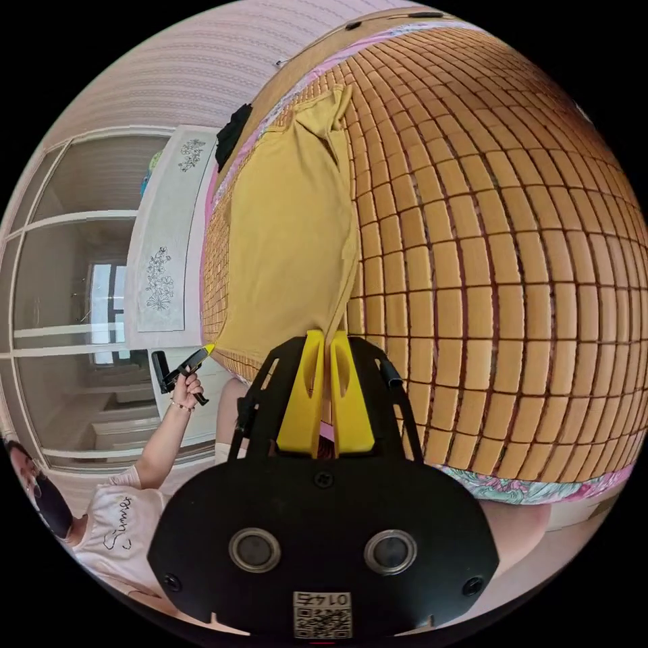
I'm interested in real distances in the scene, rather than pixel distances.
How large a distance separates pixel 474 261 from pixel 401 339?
0.285 ft

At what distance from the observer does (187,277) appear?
1.039 meters

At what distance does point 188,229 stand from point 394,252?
59.13 inches

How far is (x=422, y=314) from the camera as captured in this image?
0.465 feet

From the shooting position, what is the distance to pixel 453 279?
0.121m

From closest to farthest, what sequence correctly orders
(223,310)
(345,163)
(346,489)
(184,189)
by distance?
1. (346,489)
2. (345,163)
3. (223,310)
4. (184,189)

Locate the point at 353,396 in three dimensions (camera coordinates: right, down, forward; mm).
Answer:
(12, 27, 75)

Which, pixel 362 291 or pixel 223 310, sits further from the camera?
pixel 223 310

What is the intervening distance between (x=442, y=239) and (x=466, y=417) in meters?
0.141

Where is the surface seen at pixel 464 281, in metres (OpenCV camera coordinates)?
(0.104, -0.036, 0.115)

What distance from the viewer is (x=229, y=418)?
0.474 metres

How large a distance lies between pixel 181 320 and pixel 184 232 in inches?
24.81

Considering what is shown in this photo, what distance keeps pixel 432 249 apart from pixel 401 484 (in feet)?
0.510

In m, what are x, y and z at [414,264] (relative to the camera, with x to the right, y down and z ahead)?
(0.076, -0.055, 0.143)

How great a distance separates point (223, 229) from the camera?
1.998 ft

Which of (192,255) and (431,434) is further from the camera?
(192,255)

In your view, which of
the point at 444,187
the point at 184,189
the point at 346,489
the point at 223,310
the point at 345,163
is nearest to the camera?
the point at 346,489

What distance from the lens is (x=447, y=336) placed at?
127 millimetres

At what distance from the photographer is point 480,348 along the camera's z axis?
0.357 feet

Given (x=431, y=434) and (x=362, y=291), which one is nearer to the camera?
(x=431, y=434)

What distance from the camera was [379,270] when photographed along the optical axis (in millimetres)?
168

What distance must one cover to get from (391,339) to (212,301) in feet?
2.472

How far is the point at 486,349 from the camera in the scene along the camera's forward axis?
0.347 feet
